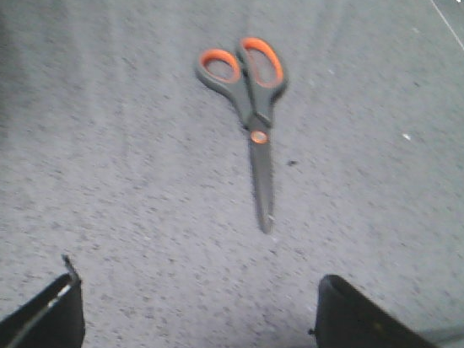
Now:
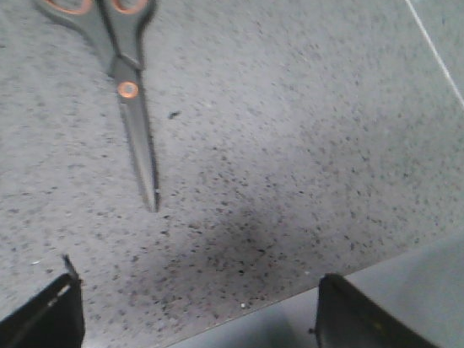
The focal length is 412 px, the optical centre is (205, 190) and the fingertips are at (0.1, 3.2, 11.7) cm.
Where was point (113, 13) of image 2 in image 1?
[254, 85]
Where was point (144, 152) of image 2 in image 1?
[265, 185]
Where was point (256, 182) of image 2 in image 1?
[360, 228]
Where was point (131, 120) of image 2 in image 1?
[257, 159]
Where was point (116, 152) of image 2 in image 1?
[240, 182]
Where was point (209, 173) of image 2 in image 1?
[318, 212]
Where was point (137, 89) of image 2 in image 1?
[266, 138]
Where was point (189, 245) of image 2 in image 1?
[293, 267]
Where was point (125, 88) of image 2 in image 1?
[257, 136]
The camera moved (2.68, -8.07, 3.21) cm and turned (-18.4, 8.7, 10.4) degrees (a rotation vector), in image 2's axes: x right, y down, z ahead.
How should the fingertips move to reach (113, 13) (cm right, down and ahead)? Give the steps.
Same point in image 1: (254, 85)
Lens distortion: small
Corrected for the turn = (254, 85) rotated by (18.4, -8.7, -10.4) degrees = (158, -76)
Disparity in y = -76 - 13 = -89 px
Pixels from centre = -76 - 190 = -266 px
Depth = (focal length * move down - pixels from centre * move ahead) / disparity = (412 * (-8.07) - (-266) * 3.21) / (-89) = (-3324.84 - (-853.86)) / (-89) = -2470.98 / (-89) = 27.8 cm
Right of the camera = (x - centre x) * depth / focal length = (113 - 205) * 27.8 / 412 = -6.2 cm
Down from the camera = (y - centre y) * depth / focal length = (13 - 190) * 27.8 / 412 = -11.9 cm
Offset = (right, down, depth) - fingertips = (-6.2, -11.9, 27.8) - (0.1, 3.2, 11.7) = (-6.3, -15.1, 16.1) cm
If I closed now, would that point be between the fingertips? no
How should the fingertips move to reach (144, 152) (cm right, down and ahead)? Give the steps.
Same point in image 1: (265, 185)
Lens distortion: small
Corrected for the turn = (265, 185) rotated by (18.4, -8.7, -10.4) degrees = (189, 43)
Disparity in y = 43 - 152 = -109 px
Pixels from centre = 43 - 190 = -147 px
Depth = (focal length * move down - pixels from centre * move ahead) / disparity = (412 * (-8.07) - (-147) * 3.21) / (-109) = (-3324.84 - (-471.87)) / (-109) = -2852.97 / (-109) = 26.2 cm
Right of the camera = (x - centre x) * depth / focal length = (144 - 205) * 26.2 / 412 = -3.9 cm
Down from the camera = (y - centre y) * depth / focal length = (152 - 190) * 26.2 / 412 = -2.4 cm
Offset = (right, down, depth) - fingertips = (-3.9, -2.4, 26.2) - (0.1, 3.2, 11.7) = (-4.0, -5.6, 14.5) cm
If I closed now, would that point be between the fingertips? no
